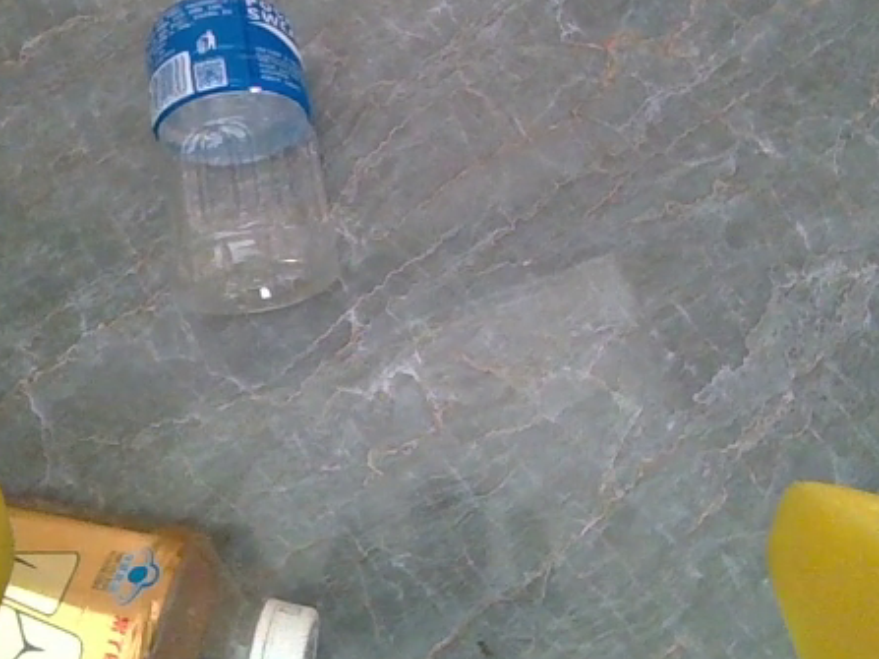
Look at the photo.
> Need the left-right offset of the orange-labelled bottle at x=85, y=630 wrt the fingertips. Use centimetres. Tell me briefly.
Just about 9.0 cm to the left.
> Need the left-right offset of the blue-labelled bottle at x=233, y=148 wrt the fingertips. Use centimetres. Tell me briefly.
Just about 5.7 cm to the left.
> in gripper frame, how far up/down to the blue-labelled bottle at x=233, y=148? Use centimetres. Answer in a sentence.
Move 2.4 cm down.
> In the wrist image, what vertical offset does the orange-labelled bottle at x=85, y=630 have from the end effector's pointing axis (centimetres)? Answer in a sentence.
Nudge it 13.4 cm down.
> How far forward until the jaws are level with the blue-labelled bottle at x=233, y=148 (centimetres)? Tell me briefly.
Looks like 19.8 cm.
